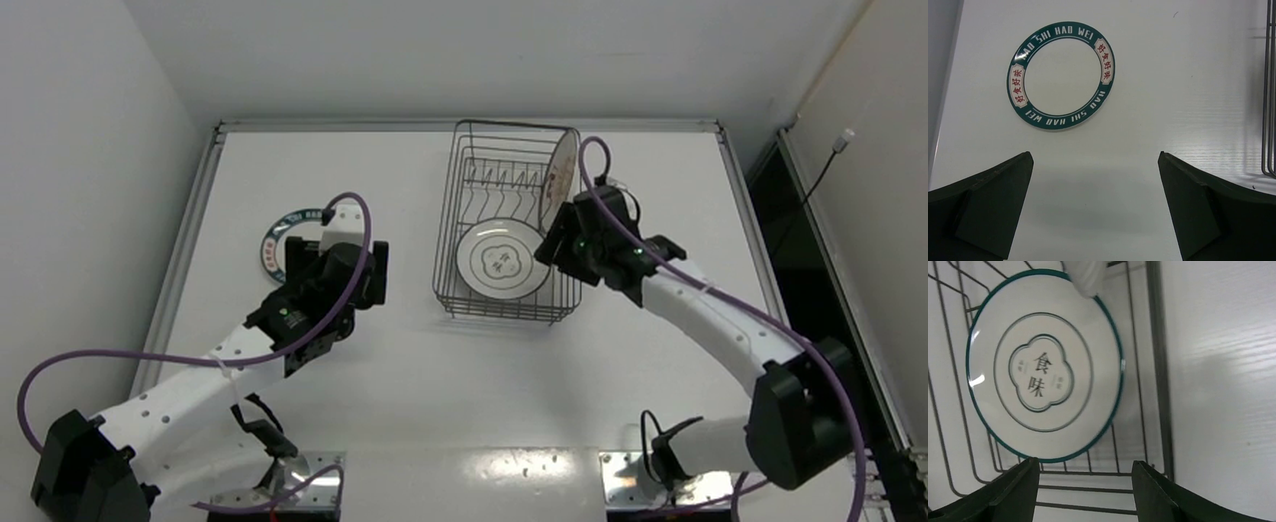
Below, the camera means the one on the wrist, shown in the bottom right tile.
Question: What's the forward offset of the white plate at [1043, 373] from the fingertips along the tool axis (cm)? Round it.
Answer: The forward offset of the white plate at [1043, 373] from the gripper's fingertips along the gripper's pointing direction is 16cm.

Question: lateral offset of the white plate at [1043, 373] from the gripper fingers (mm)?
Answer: The arm's lateral step to align the jaws with the white plate at [1043, 373] is 45mm left.

